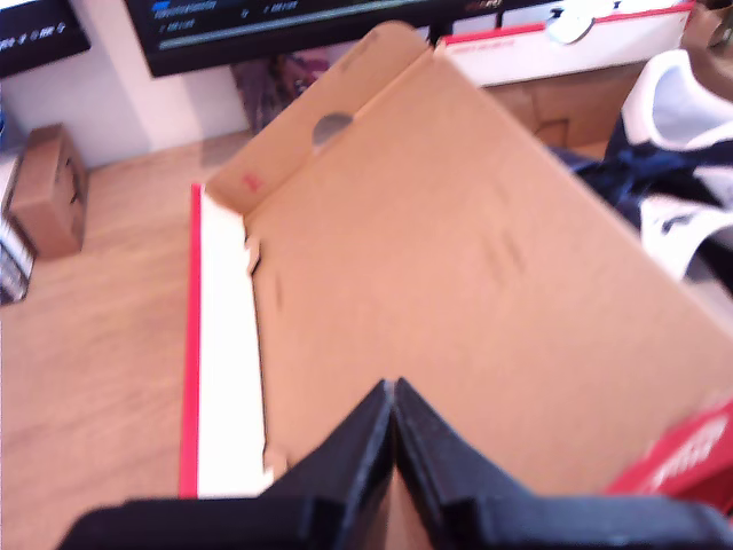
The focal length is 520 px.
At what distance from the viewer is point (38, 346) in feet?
1.20

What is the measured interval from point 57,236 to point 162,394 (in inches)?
7.92

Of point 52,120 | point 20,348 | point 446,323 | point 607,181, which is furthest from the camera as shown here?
point 52,120

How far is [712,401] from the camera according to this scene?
15.8 cm

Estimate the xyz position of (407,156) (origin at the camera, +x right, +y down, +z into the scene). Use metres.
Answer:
(0.017, -0.083, 0.330)

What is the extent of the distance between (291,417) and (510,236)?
0.473ft

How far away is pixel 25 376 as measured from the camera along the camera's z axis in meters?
0.35

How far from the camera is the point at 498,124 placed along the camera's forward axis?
0.954ft

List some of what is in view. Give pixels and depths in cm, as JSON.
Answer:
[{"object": "blue shoes", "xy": [676, 172], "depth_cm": 28.3}, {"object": "open lid", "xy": [458, 262], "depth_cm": 25.5}, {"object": "small brown box", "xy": [45, 189], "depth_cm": 42.4}]

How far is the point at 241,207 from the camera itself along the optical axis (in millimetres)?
428

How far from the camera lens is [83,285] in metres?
0.41

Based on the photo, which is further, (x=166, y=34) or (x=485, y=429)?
(x=166, y=34)

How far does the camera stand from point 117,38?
1.619 ft

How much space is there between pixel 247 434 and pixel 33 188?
311 millimetres

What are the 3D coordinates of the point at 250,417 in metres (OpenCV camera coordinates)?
(-0.069, 0.071, 0.278)

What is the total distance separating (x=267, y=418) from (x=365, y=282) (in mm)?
92

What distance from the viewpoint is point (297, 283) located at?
0.33 m
